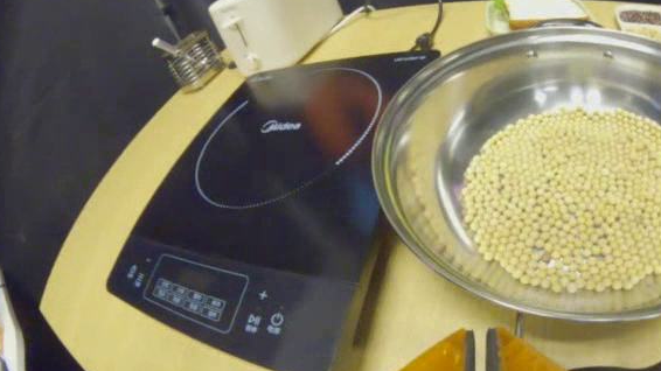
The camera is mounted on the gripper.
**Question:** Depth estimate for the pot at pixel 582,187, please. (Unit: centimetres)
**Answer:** 22.0

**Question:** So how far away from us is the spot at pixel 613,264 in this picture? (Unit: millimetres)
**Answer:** 176

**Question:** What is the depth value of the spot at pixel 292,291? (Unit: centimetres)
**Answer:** 22.7

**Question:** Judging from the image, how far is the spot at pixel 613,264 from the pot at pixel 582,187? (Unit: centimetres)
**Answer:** 7.1

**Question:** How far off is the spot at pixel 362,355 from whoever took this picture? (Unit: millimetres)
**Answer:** 233

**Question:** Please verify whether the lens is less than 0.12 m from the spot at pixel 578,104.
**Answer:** no

